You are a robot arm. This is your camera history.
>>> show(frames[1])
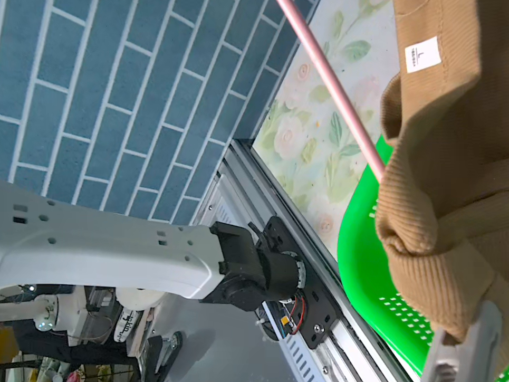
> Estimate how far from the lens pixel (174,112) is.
65.1 centimeters
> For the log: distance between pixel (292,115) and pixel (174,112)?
19.8 centimeters
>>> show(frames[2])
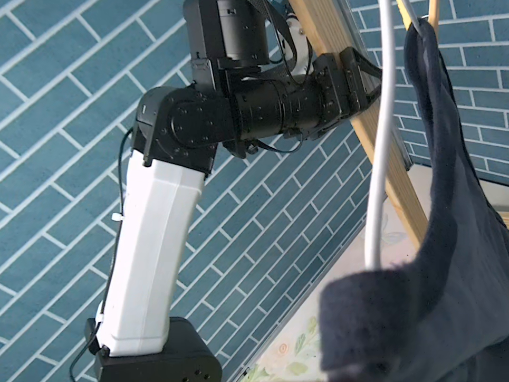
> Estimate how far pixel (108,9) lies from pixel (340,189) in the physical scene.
55.7 centimeters
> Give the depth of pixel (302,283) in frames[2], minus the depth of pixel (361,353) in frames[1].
50.6 centimeters
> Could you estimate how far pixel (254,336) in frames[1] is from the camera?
56.2 centimeters
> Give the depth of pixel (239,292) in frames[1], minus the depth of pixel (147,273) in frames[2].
6.2 centimeters
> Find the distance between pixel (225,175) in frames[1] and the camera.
71.1 centimeters
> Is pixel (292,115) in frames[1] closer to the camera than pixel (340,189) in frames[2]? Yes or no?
yes
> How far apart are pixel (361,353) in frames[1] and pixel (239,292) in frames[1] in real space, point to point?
16.0 centimeters
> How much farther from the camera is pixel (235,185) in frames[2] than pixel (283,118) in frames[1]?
15.1 centimeters
